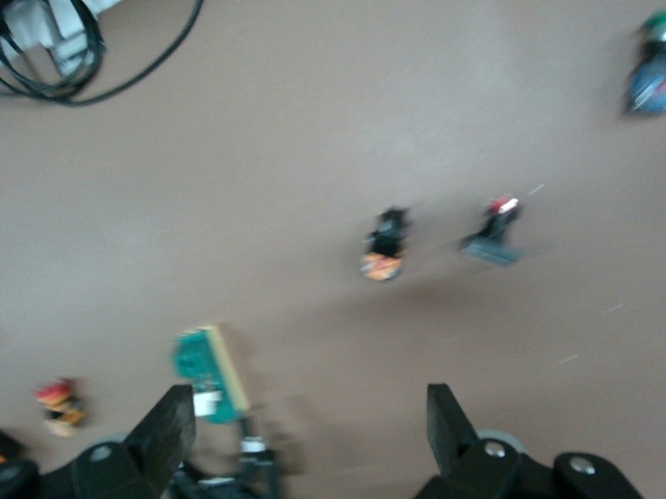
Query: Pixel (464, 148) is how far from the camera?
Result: approximately 414 mm
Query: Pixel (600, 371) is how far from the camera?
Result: approximately 422 mm
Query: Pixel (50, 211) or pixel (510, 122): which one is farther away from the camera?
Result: pixel (50, 211)
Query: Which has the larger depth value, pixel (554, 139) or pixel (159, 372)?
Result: pixel (159, 372)
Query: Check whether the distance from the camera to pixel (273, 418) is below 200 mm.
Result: no
